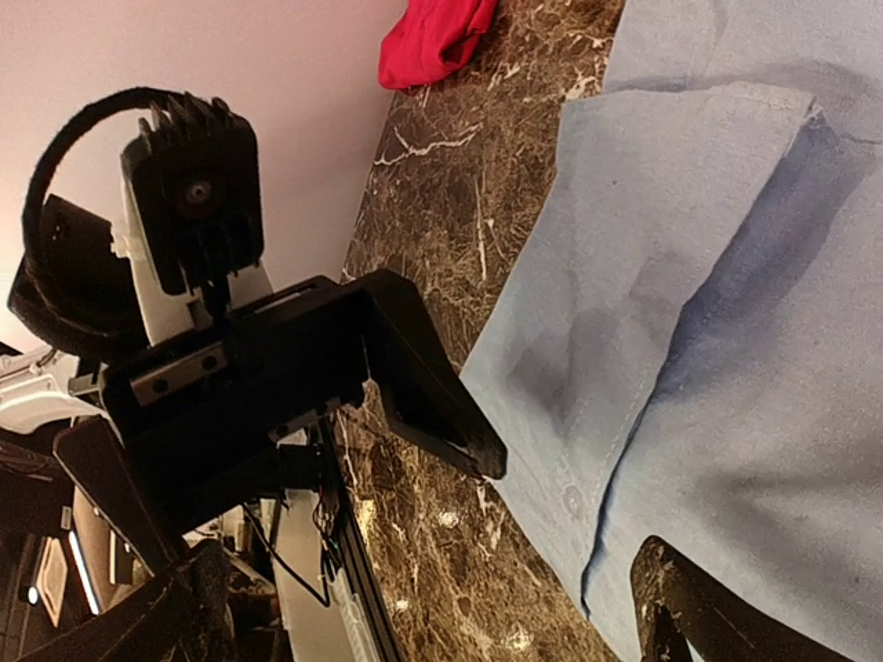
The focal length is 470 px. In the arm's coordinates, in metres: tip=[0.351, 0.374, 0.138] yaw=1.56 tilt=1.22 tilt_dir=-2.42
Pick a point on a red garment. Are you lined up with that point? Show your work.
Red garment: pixel (433, 40)
Going straight down, the gripper lands at: (717, 515)
Offset right in the image ≈ -0.148 m
Offset up in the image ≈ 0.399 m
Image right, in the arm's axes = (cos(yaw), sin(yaw)) = (cos(1.56), sin(1.56)) = (0.011, 1.000)
Image up, in the arm's axes = (-sin(yaw), cos(yaw)) = (-1.000, 0.011)
Move = offset right × image right + offset up × image up = -0.148 × (0.011, 1.000) + 0.399 × (-1.000, 0.011) = (-0.401, -0.144) m
Target = tip + move = (0.351, 0.374) + (-0.401, -0.144) = (-0.050, 0.230) m
Length of the move = √((-0.401)² + (-0.144)²) = 0.426 m
Lined up (within 0.02 m)? 0.426 ≥ 0.02, so no
